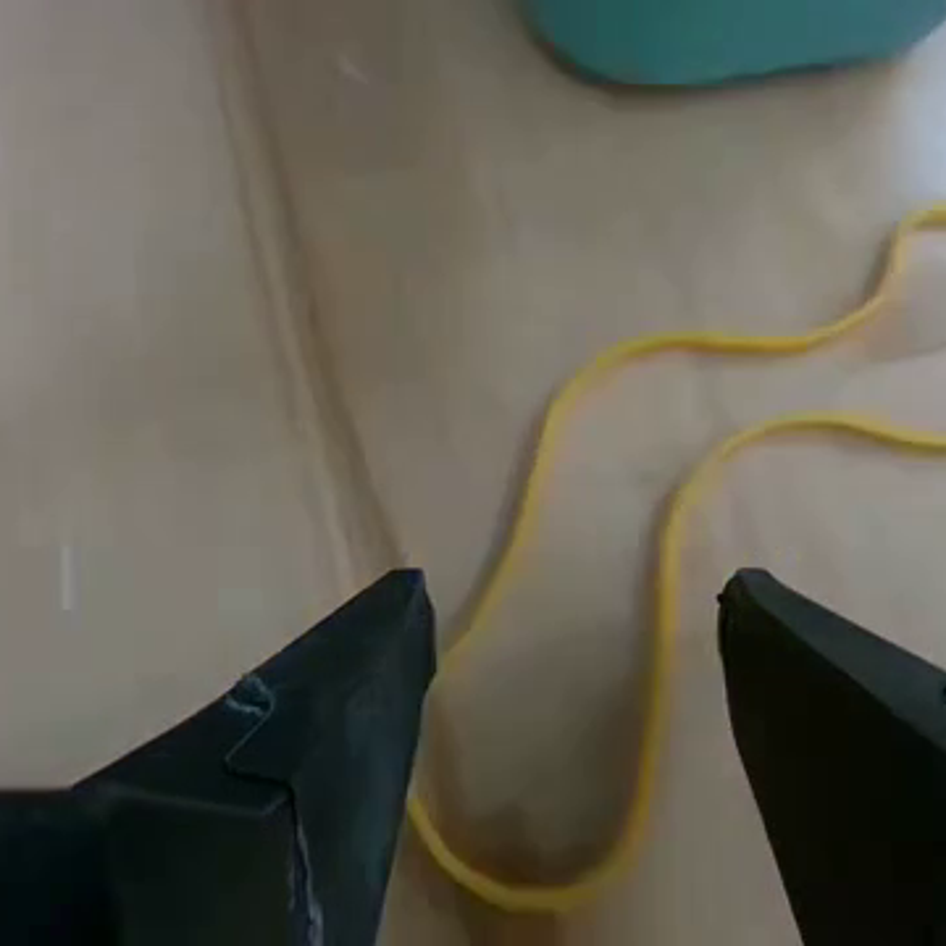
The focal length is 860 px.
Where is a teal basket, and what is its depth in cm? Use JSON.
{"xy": [637, 40], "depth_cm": 14.3}
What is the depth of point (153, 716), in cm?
10.7
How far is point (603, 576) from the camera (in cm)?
11.8
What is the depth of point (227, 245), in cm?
13.4
